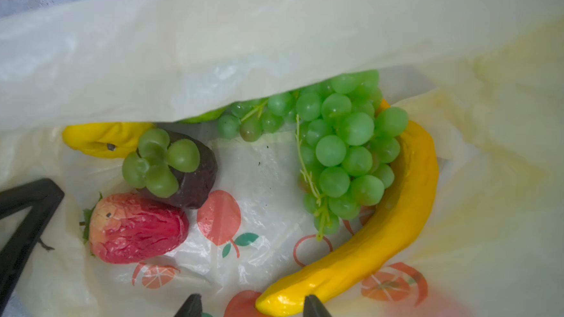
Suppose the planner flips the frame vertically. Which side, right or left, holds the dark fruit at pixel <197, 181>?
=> Left
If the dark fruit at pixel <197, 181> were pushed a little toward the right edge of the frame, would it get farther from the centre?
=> No
